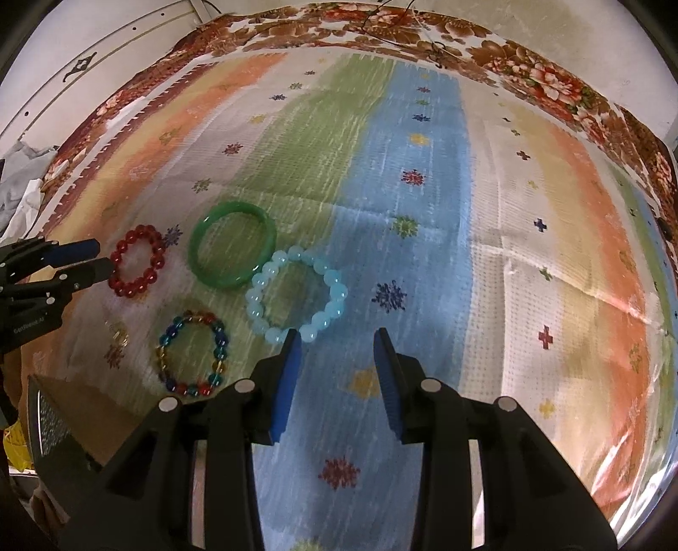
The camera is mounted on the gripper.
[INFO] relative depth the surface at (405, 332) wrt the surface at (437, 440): 10.8 centimetres
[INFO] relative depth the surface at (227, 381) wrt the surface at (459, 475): 10.8 centimetres
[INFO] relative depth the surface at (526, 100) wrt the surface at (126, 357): 21.0 centimetres
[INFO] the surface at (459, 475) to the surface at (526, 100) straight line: 65.5 centimetres
